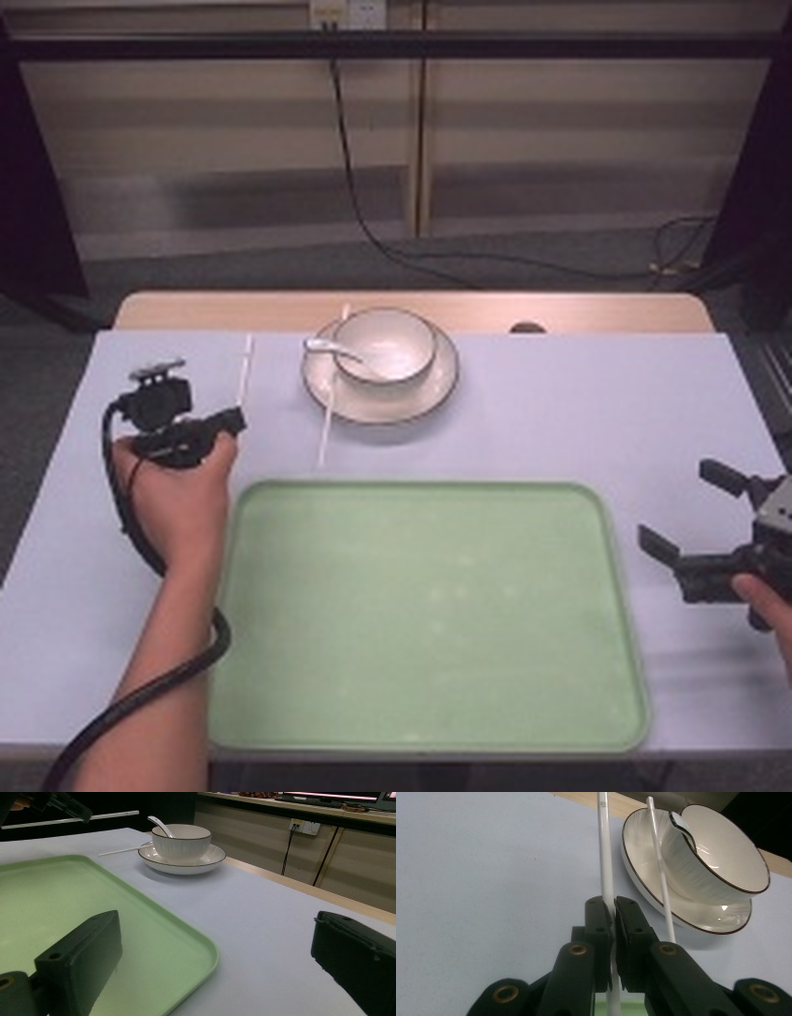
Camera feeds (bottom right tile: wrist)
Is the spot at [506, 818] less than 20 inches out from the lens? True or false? true
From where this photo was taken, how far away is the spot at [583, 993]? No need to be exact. 2 inches
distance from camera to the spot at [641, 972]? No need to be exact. 3 inches
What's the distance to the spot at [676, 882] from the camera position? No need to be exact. 9 inches
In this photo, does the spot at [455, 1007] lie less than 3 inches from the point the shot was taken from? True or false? false
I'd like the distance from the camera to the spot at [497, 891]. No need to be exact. 7 inches
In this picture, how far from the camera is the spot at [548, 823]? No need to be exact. 10 inches
